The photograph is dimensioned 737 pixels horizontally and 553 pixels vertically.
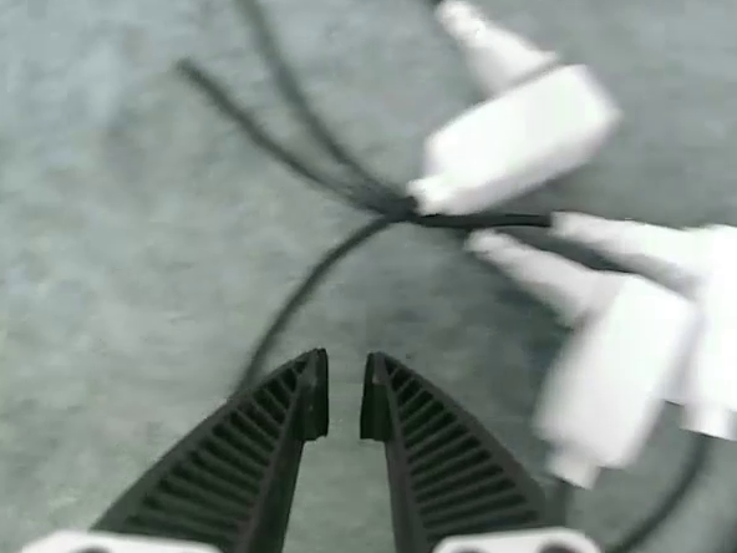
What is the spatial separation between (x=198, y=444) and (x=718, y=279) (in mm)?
144

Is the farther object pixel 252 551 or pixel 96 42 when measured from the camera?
pixel 96 42

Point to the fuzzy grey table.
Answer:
(80, 254)

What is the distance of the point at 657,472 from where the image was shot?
19.6cm

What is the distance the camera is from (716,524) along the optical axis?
192 millimetres

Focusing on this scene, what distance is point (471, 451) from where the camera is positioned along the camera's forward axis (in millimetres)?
97

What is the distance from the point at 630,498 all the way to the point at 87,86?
23.7cm

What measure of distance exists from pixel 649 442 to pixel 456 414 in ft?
0.407

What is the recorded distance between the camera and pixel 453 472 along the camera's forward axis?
95 mm

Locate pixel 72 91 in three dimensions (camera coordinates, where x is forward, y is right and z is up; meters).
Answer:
(0.199, -0.105, 0.066)

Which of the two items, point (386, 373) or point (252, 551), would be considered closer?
point (252, 551)

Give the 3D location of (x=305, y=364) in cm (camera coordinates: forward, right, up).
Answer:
(12.5, -1.4, -1.9)

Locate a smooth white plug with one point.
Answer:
[516, 136]

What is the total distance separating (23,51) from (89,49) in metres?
0.023

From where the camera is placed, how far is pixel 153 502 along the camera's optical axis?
84 millimetres

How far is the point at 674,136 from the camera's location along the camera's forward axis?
20.2cm

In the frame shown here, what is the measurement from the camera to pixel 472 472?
0.093 meters

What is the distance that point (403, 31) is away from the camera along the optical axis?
8.26 inches
